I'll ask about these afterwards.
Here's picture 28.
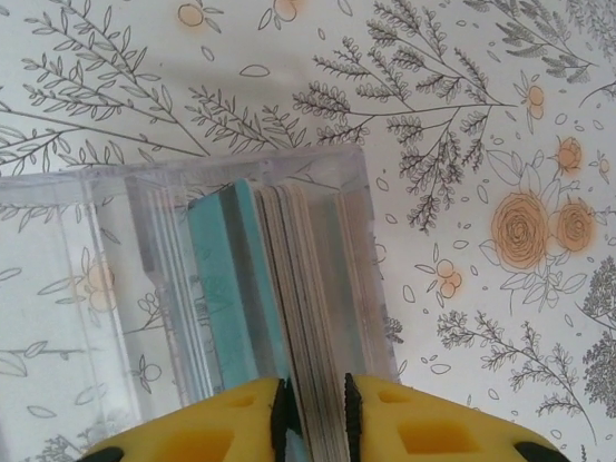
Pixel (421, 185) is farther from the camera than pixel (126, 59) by 1.9 inches.
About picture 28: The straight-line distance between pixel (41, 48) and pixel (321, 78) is 3.9 inches.
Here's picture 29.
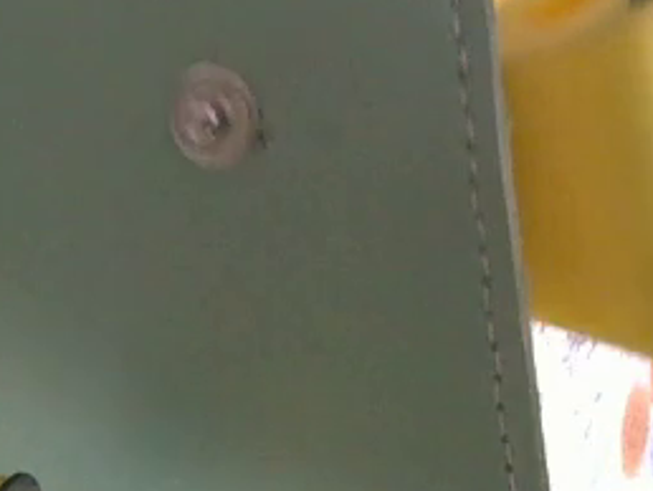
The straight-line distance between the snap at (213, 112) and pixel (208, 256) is 0.6 inches.
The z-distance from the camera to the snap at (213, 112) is 3.6 inches.
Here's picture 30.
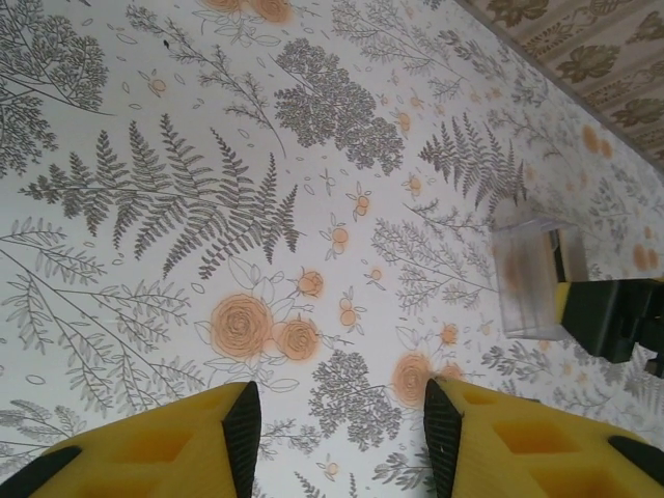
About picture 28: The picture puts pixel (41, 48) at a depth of 5.4 inches.
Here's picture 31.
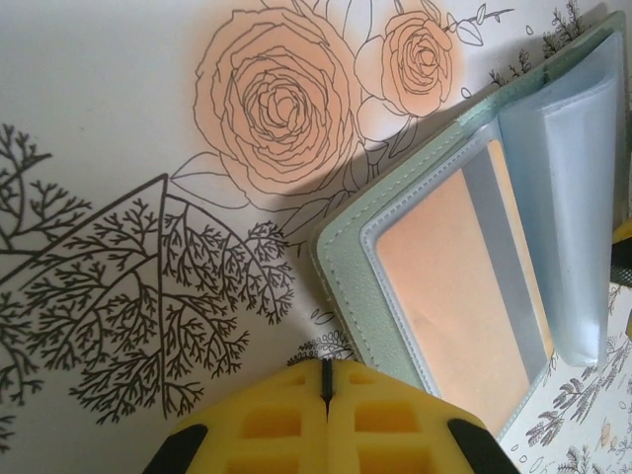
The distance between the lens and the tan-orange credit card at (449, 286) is 4.2 inches.
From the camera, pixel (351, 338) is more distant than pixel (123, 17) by 1.2 inches.
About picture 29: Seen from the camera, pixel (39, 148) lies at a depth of 3.9 inches.
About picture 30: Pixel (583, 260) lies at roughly 15.0 inches from the camera.
